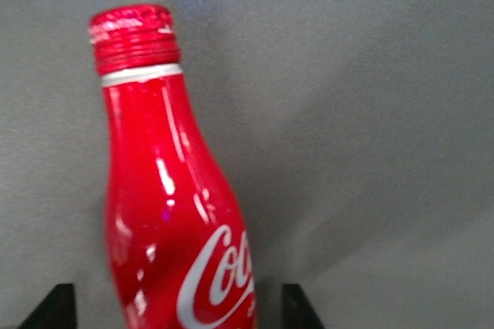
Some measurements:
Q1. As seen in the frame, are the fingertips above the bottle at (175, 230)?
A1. no

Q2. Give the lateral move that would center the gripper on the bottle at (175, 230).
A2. 3 millimeters to the right

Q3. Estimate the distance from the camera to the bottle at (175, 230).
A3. 118 millimeters

